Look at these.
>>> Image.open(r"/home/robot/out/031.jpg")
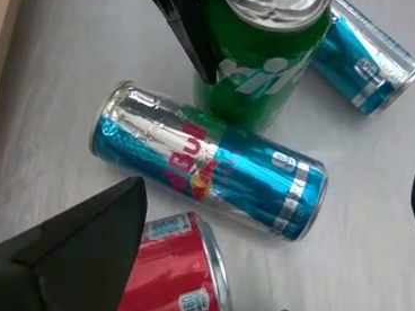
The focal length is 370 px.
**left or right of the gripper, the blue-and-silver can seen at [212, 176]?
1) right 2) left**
2

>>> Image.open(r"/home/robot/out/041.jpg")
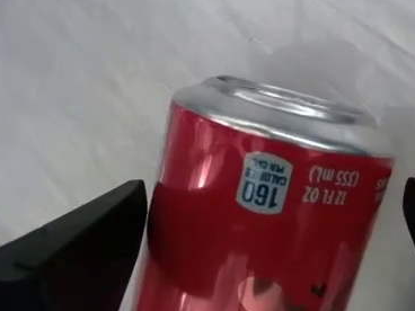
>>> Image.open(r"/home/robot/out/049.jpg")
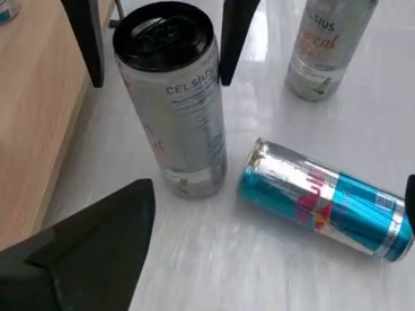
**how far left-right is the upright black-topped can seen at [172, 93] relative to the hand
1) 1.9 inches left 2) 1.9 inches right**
1

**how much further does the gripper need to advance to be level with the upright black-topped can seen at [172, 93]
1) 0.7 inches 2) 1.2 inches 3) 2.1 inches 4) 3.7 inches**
4

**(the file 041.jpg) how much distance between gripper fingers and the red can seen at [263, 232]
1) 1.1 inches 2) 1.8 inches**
1

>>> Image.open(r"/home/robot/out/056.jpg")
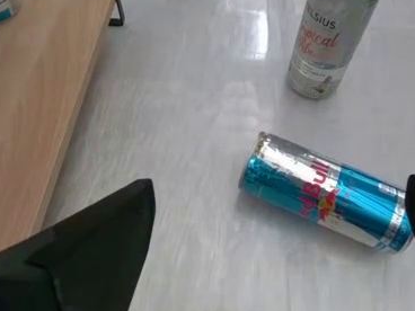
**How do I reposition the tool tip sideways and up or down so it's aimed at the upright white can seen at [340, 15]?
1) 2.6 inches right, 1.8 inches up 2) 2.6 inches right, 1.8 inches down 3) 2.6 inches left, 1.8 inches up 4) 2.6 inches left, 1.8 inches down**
1

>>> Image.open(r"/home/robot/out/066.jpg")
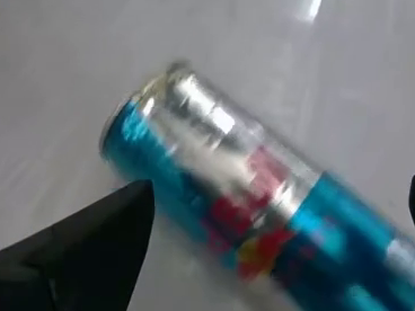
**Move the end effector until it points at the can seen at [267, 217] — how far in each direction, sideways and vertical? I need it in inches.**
0.1 inches left, 0.5 inches down.

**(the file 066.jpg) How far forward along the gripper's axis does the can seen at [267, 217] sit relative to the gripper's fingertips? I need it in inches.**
0.4 inches.

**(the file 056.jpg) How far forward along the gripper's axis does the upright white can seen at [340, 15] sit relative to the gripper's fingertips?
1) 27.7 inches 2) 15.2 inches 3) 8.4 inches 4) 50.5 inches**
3

